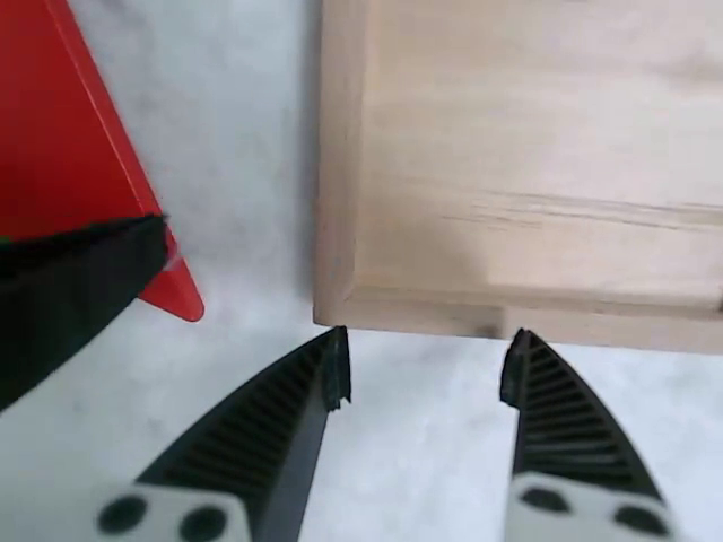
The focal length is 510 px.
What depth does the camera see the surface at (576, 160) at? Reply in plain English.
The depth is 12.4 centimetres.
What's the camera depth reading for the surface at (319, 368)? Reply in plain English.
The camera is 11.1 centimetres from the surface at (319, 368).
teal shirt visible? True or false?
false
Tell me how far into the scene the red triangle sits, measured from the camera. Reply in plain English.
Looks like 12.3 centimetres.
